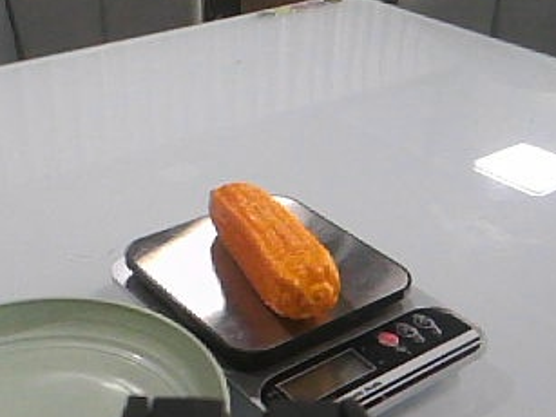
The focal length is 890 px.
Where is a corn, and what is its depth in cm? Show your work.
Pixel: (292, 272)
Opposite edges: (243, 272), (302, 225)
Span in the image = √((302 − 243)² + (272 − 225)²) = 75 px
Actual span ≈ 4.4 cm
Depth = focal length × actual span / span in the image = 890 × 4.4 / 75 = 52.2 cm
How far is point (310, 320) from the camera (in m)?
0.500
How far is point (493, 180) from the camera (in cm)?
73.5
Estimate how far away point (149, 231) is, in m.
0.656
